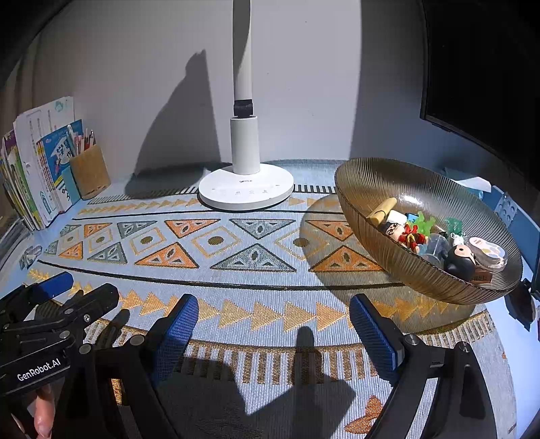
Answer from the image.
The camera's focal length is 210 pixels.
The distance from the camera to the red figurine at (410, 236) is 17.2 cm.
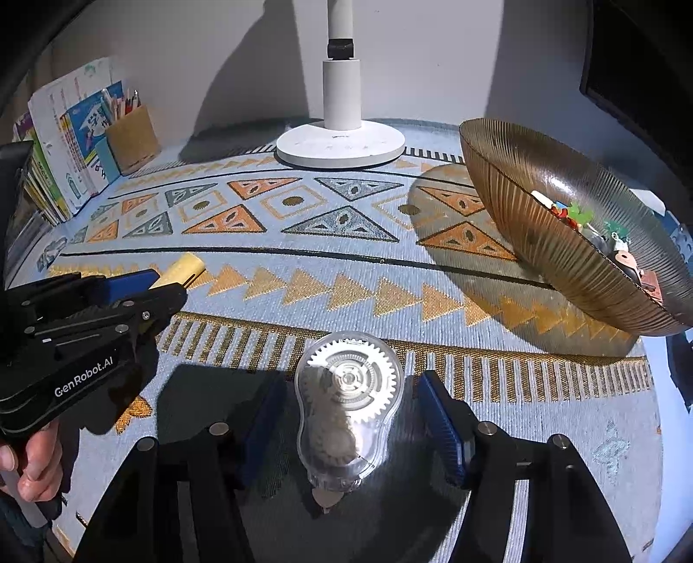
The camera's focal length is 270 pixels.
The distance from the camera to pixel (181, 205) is 22.6 cm.
